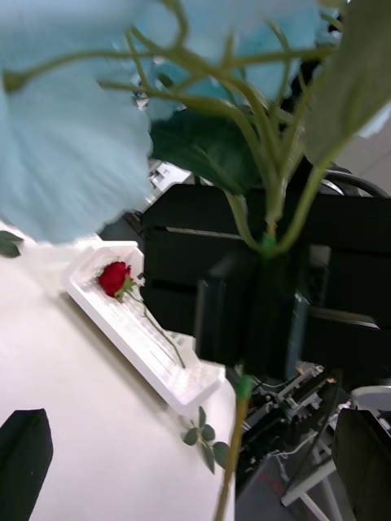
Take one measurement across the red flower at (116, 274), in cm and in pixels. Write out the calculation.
Real span ≈ 7.9 cm
Opposite edges: (103, 290), (125, 265)
Span in the image = sqrt((125 - 103)^2 + (290 - 265)^2) = 33 px
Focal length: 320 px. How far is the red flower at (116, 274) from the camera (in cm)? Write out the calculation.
Depth = focal length * real span / span in the image = 320 * 7.9 / 33 = 76.6 cm
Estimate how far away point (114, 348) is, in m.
0.628
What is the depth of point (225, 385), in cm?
96.6
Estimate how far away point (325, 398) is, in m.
0.925
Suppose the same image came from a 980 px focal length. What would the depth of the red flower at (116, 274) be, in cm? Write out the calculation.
Depth = focal length * real span / span in the image = 980 * 7.9 / 33 = 234.6 cm
